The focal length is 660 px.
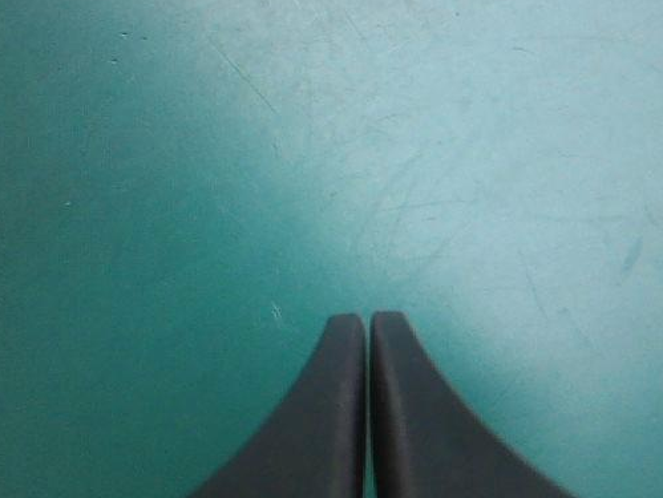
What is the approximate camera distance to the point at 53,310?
10.76 inches

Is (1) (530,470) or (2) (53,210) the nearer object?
(1) (530,470)

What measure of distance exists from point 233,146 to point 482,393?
13.8cm

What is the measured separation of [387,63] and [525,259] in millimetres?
97

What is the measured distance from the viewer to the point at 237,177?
10.56 inches

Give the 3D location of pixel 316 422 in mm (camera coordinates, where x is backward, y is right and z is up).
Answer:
(-83, -2, -21)

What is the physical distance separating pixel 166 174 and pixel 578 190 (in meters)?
0.165

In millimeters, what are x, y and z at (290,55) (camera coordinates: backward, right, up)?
(-269, -17, 81)

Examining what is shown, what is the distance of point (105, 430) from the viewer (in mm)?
268

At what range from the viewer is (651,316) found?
0.245 metres

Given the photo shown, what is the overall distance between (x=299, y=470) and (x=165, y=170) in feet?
0.712

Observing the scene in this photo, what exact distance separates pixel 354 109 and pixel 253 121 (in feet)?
0.138

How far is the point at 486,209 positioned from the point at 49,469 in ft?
0.645

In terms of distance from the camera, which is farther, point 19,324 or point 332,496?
point 19,324

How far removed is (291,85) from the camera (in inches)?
10.54

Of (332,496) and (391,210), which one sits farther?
(391,210)

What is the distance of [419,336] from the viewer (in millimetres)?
255

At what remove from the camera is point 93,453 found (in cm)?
26.8

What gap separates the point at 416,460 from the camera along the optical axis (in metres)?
0.074

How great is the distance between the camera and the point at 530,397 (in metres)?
0.249

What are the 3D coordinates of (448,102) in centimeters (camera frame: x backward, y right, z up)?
(-25.9, 4.7, 5.9)
